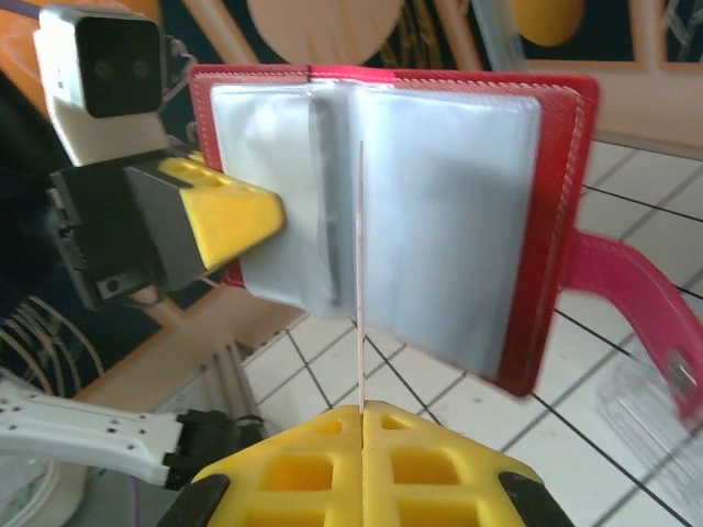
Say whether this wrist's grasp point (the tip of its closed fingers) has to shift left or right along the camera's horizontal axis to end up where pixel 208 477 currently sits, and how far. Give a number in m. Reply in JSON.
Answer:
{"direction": "left", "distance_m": 0.023}

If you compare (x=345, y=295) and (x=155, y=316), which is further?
(x=155, y=316)

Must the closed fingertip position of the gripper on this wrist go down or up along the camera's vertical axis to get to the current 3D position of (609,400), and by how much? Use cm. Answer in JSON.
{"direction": "down", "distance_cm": 9.9}

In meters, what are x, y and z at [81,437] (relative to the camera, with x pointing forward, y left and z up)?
(0.435, 0.273, -0.172)

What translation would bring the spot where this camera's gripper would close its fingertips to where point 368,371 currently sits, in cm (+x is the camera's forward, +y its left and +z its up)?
(51.8, -2.2, -11.1)

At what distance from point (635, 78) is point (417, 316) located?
2.241ft

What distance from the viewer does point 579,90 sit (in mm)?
103

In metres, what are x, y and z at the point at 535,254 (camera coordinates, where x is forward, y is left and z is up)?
(0.125, -0.053, 0.004)

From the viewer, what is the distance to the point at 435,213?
14.0 cm

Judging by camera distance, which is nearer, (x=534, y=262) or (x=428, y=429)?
(x=428, y=429)

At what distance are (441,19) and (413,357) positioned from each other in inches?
22.37

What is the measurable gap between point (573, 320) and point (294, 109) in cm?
47.3

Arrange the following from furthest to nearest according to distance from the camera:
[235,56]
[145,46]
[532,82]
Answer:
[235,56]
[145,46]
[532,82]

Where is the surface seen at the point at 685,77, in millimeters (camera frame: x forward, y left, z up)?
(573, -446, 254)

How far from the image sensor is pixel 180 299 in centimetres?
74.4

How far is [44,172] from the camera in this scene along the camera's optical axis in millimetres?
236

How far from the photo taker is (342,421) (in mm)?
81

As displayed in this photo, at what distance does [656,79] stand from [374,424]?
2.429 feet

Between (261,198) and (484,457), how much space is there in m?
0.135

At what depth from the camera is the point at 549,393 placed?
46.7 cm

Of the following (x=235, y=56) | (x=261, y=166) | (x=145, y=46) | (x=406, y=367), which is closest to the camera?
(x=261, y=166)

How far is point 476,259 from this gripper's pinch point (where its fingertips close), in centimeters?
6.9

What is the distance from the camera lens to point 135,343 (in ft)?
2.433

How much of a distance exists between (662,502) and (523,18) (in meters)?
0.724

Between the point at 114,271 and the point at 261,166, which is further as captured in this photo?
the point at 114,271

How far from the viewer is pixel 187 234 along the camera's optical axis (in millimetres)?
179

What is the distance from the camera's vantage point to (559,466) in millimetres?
415
